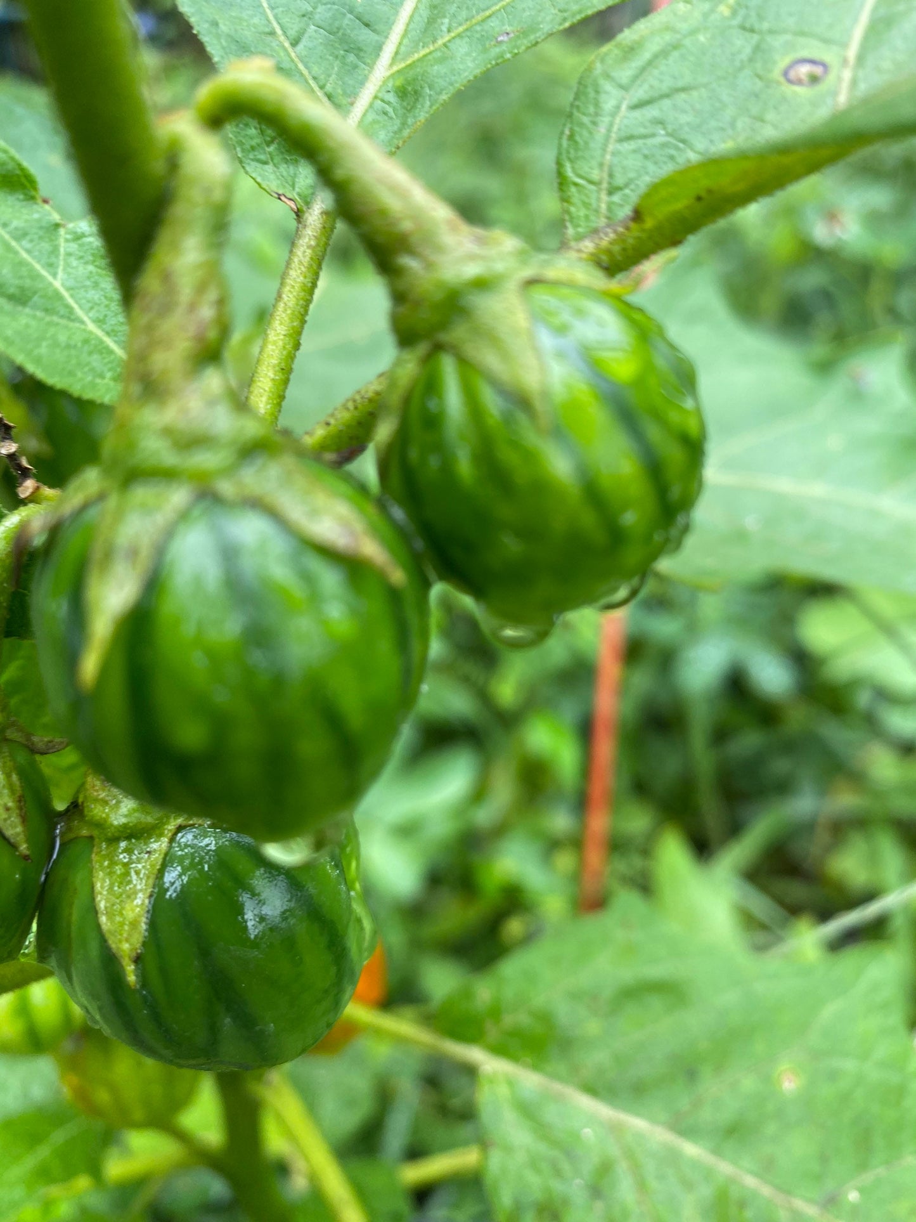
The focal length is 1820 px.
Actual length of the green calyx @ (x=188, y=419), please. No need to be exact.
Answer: 0.05 metres
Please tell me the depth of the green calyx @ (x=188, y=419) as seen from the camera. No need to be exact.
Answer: 0.16 metres
